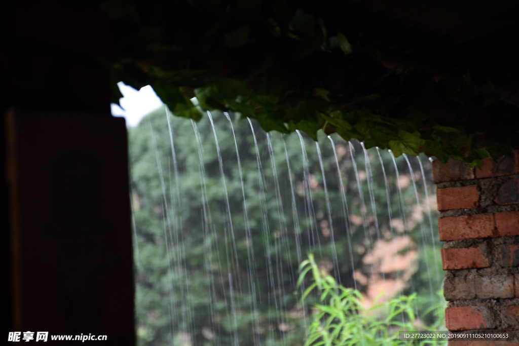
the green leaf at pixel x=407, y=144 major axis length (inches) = 4.8
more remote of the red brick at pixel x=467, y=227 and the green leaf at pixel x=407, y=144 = red brick
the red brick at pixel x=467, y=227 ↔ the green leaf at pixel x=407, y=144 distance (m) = 0.727
